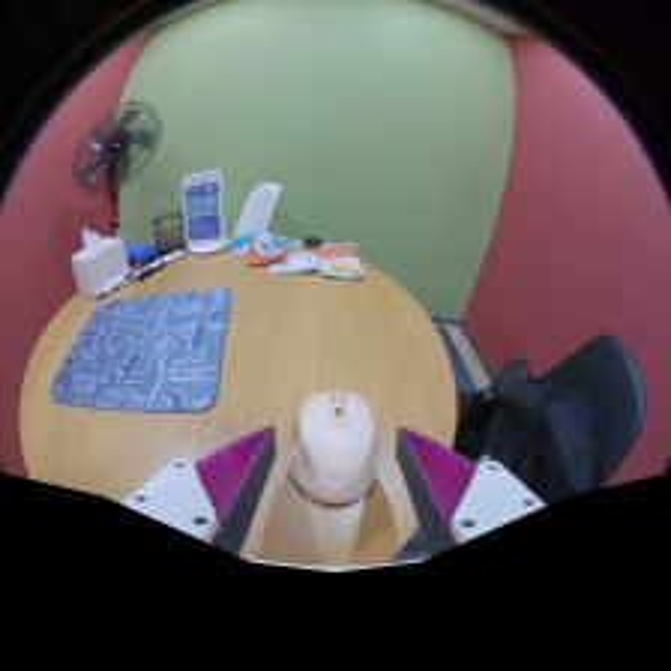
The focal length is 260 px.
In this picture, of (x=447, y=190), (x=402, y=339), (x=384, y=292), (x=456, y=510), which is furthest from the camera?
(x=447, y=190)

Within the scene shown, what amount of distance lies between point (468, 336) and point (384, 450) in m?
1.656

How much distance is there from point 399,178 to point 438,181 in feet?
0.728

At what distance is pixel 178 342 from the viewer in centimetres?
30.4

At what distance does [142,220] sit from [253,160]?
2.514 feet

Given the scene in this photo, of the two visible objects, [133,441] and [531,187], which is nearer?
[133,441]

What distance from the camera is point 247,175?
1.082 meters

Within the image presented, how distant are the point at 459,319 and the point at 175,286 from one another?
69.89 inches

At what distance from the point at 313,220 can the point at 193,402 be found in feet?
4.048

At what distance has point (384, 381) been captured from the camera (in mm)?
300

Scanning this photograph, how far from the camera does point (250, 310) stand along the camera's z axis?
383mm

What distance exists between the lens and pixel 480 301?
1.500m

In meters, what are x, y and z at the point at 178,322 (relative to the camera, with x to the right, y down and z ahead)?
(-0.233, -0.019, 0.338)

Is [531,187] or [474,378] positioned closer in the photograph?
[531,187]

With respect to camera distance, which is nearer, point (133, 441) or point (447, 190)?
point (133, 441)

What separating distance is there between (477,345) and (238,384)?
5.341 feet

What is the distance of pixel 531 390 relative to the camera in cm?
34.2

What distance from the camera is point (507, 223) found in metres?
1.166

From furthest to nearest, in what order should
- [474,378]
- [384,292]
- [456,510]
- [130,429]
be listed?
[474,378]
[384,292]
[130,429]
[456,510]

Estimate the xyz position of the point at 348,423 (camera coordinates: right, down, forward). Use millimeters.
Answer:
(11, 72, 204)

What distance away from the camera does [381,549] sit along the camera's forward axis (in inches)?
5.92

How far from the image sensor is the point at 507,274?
1225 millimetres

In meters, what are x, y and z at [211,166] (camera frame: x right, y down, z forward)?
(-0.637, -0.859, 1.014)
